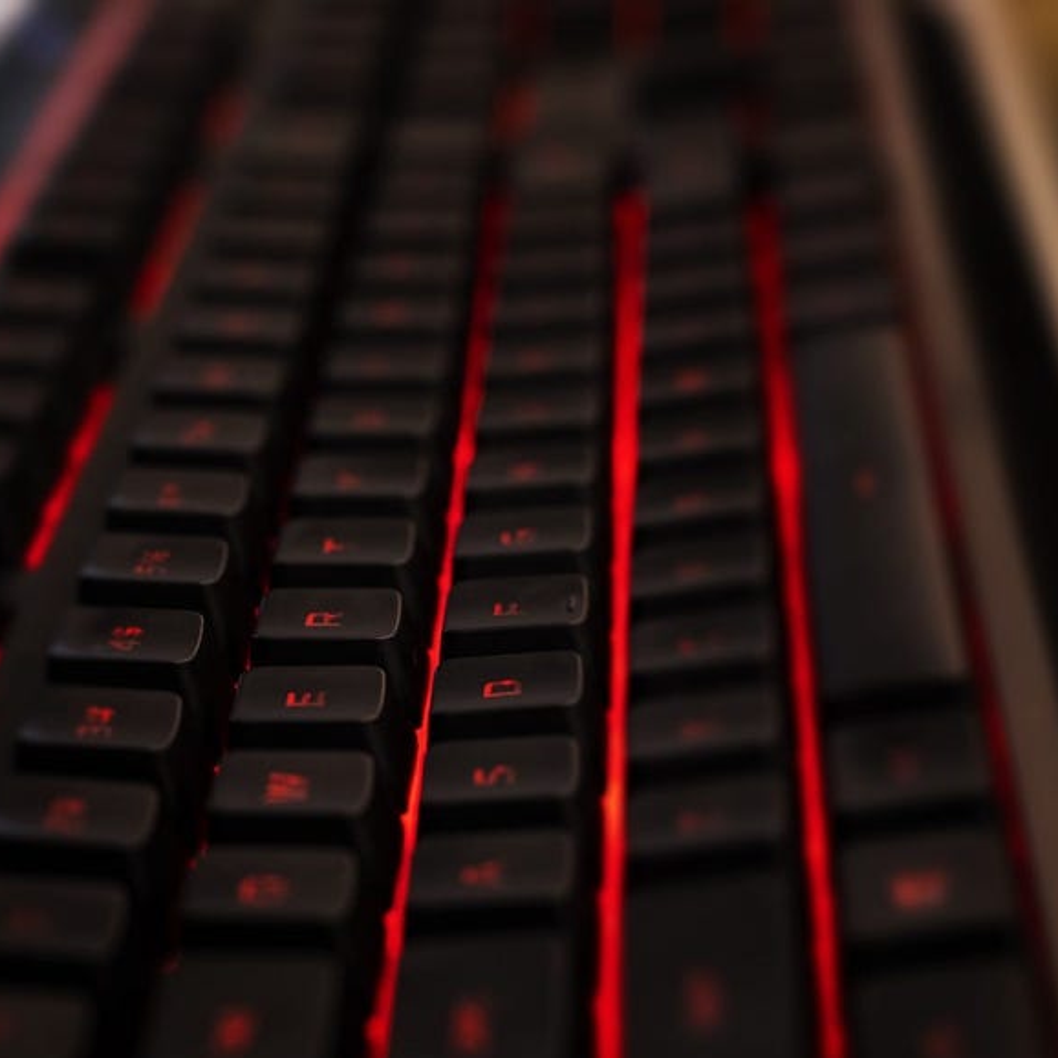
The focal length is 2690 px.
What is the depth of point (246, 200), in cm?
70.3
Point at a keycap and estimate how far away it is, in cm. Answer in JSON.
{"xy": [870, 522], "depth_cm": 56.0}
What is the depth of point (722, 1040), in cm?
44.9
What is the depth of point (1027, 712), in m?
0.52
